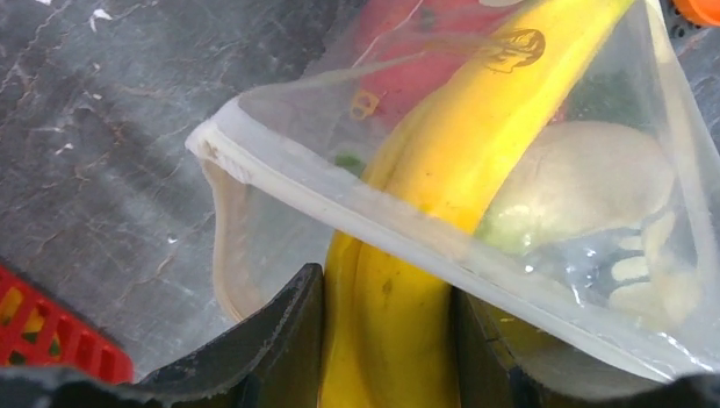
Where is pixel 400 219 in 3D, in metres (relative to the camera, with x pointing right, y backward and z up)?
(0.010, -0.116, -0.004)

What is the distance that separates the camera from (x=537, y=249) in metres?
0.131

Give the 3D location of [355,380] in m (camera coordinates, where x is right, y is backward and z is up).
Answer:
(-0.001, -0.125, -0.044)

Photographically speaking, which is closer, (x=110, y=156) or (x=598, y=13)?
(x=598, y=13)

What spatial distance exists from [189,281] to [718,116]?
0.420 m

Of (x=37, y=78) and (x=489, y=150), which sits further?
(x=37, y=78)

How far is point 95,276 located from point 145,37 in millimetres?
141

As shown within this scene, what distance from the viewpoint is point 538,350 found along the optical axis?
3.20 inches

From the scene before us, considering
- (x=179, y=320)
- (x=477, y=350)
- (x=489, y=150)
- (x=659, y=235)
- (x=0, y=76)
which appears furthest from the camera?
(x=179, y=320)

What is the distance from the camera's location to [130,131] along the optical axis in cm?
28.8

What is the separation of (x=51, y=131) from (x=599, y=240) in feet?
0.908

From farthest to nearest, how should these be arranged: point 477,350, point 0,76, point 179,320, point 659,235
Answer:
point 179,320
point 0,76
point 659,235
point 477,350

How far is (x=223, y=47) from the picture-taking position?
287 mm

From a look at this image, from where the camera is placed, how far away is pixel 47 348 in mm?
259

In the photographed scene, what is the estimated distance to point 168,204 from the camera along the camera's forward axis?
1.000 ft

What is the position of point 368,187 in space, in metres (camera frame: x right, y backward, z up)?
(0.002, -0.123, 0.004)

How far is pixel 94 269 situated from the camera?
305 mm

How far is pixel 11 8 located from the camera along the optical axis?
26.0 centimetres

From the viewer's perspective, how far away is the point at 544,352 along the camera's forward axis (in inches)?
3.13

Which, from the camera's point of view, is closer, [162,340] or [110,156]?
[110,156]

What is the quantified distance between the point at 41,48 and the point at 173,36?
0.064m

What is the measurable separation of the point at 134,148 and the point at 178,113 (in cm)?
3.1

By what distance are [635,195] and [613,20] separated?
0.052m
